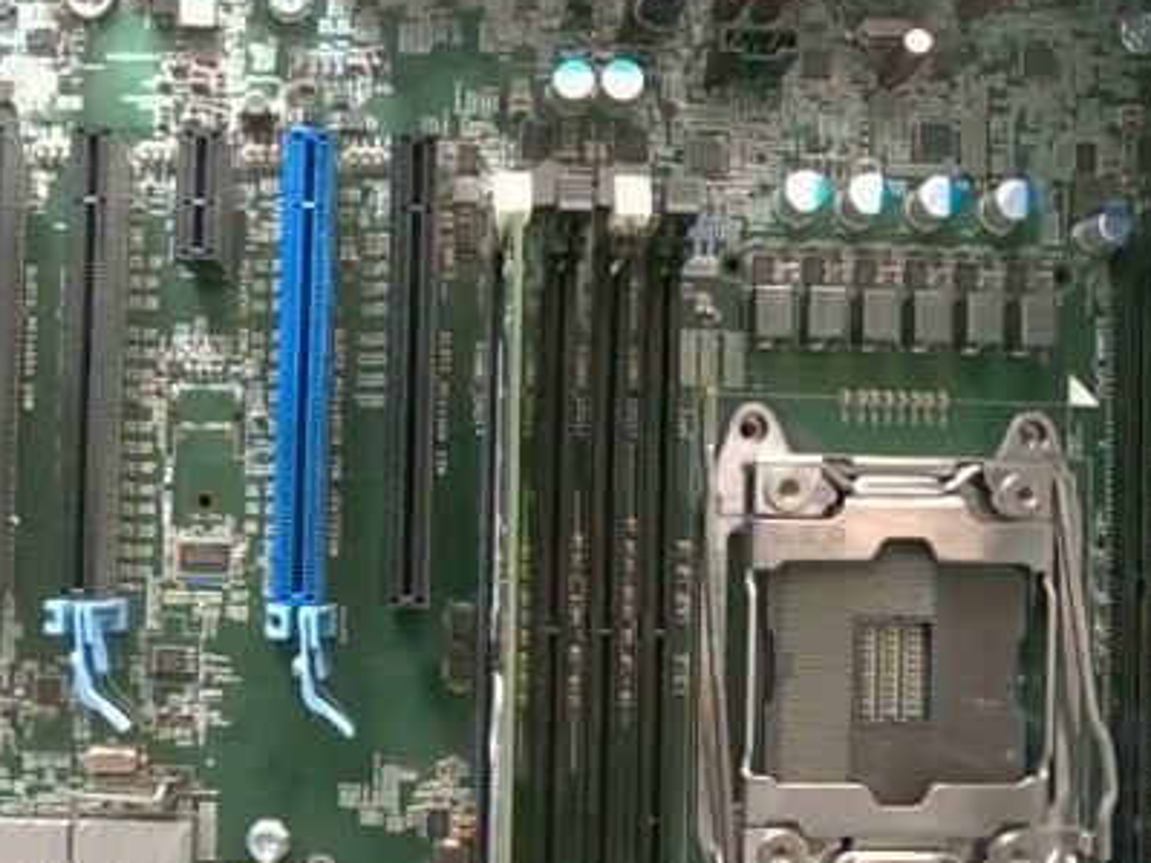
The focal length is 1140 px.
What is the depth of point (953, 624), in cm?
22.2
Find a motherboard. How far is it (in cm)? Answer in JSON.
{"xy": [563, 428], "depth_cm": 22.2}
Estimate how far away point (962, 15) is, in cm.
22.8
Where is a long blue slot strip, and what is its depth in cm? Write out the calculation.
Location: (301, 616)
Endpoints: (292, 128), (310, 708)
Apparent size = √((310 − 292)² + (708 − 128)²) = 580 px
True size ≈ 10.9 cm
Distance from the camera = focal length × true size / apparent size = 1140 × 10.9 / 580 = 21.4 cm
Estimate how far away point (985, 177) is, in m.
0.228
